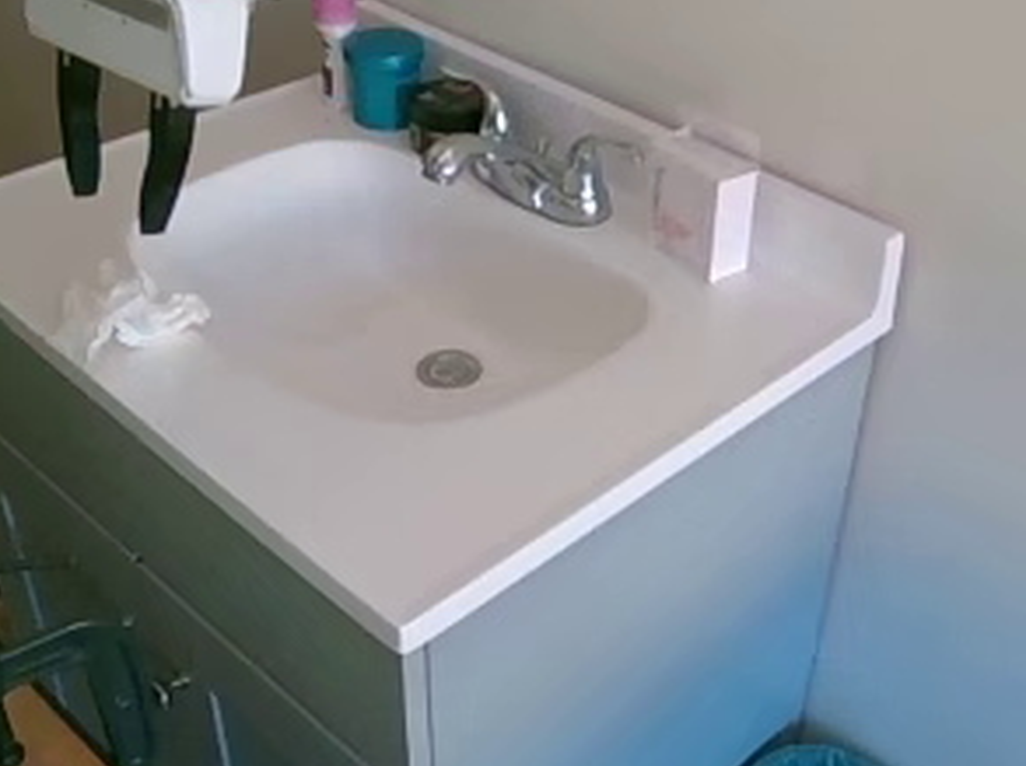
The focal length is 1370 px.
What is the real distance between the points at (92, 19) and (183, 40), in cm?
10.6
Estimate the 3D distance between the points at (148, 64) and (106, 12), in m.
0.055
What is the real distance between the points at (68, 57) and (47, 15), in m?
0.030
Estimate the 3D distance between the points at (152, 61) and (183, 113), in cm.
3.8
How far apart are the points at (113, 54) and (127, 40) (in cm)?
1.9
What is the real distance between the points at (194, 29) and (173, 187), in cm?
12.1
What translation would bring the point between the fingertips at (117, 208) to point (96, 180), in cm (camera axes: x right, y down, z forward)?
-2.3, -2.2, 2.5
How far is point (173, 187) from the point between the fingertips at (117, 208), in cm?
6.0
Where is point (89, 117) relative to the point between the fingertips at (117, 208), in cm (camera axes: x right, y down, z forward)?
-2.0, -6.2, 0.4
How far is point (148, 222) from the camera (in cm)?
88.6
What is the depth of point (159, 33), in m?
0.826
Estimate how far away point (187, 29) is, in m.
0.802
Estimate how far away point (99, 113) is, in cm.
92.9
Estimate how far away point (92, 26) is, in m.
0.872
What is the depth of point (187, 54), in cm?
80.6
